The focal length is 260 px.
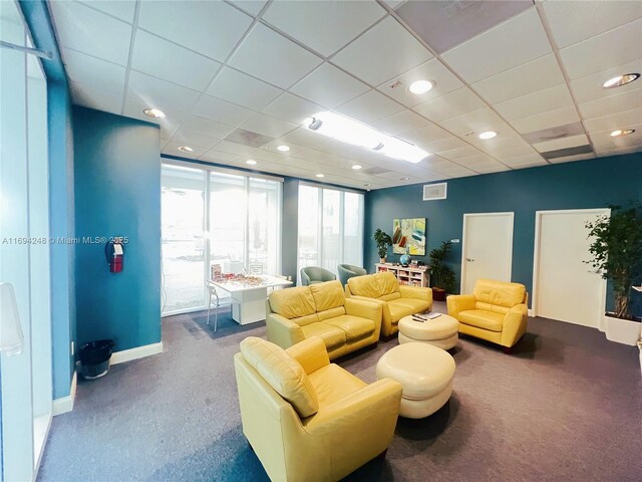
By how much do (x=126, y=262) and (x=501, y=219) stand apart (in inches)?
249

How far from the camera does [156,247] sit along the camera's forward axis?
3.17m

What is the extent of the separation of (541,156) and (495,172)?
1106 mm

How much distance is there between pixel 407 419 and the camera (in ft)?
7.09

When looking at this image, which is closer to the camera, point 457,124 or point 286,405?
point 286,405

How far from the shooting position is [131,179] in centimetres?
297

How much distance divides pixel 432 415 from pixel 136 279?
3.38 m

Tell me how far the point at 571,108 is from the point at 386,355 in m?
3.01

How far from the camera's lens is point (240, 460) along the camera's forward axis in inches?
69.1

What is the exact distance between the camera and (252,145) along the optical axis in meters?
3.82

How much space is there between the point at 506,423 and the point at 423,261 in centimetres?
456

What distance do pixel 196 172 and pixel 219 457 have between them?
14.9 feet

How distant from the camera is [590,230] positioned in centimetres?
430

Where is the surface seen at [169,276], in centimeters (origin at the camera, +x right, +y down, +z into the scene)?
(-277, 65, 473)

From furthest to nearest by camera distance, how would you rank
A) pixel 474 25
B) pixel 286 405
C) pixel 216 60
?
pixel 216 60
pixel 474 25
pixel 286 405

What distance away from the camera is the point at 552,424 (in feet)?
6.89

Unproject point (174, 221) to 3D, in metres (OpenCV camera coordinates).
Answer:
(-2.68, -0.36, 4.74)

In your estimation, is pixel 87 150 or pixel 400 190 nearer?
pixel 87 150

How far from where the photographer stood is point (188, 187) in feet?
15.9

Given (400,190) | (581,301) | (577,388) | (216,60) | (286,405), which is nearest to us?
(286,405)

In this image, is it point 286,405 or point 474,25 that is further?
point 474,25

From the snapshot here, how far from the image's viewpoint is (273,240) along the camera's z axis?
6008mm

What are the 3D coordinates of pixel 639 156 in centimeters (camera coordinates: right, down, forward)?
(474, -126, 387)
